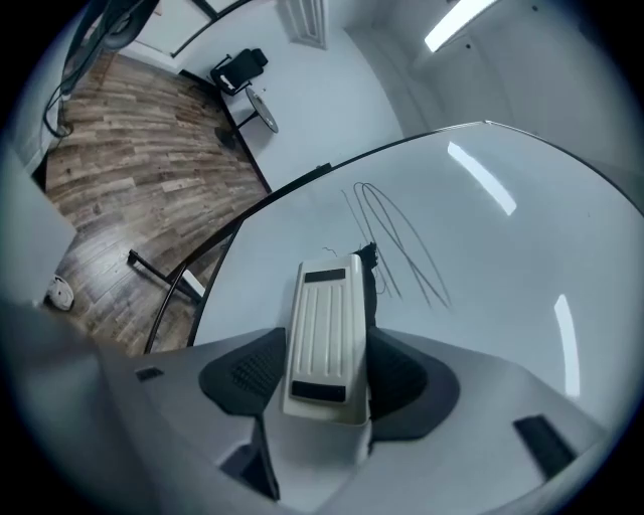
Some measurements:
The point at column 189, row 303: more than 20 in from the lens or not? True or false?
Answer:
true
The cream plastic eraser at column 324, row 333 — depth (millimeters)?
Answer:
About 86 mm from the camera.
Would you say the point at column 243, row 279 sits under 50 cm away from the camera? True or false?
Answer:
true
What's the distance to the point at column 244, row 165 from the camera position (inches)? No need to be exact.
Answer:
The depth is 76 in.
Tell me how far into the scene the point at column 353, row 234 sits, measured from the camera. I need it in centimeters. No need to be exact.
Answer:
Depth: 19 cm.
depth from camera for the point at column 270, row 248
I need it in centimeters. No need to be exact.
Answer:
Its depth is about 26 cm.
